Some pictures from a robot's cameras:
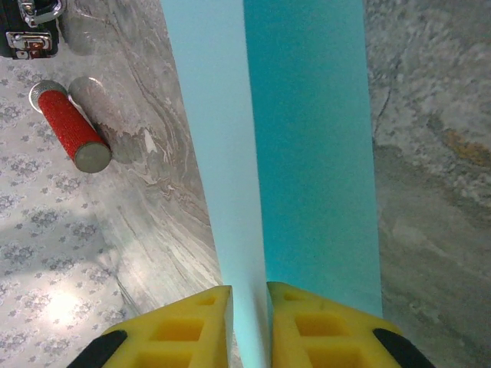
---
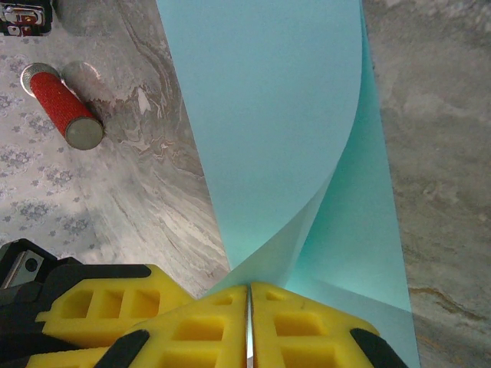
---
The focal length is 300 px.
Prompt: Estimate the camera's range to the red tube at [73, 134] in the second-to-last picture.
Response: about 332mm

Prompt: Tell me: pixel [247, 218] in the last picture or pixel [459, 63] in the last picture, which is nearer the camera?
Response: pixel [459, 63] in the last picture

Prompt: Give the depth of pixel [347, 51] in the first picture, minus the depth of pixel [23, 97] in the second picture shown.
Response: -540mm

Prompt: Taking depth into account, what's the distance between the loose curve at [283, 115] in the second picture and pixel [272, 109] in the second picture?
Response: about 6mm

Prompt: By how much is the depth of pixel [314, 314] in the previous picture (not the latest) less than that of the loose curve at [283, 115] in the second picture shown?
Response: 34mm

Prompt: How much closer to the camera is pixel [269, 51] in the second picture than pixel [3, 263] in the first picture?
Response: 506mm

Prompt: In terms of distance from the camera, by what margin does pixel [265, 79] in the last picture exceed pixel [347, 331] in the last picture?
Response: about 44mm

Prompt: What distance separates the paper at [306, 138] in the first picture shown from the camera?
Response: about 93mm

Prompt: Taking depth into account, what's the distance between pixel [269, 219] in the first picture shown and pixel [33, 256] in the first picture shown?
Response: about 709mm

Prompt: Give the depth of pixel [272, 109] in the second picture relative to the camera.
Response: about 108mm

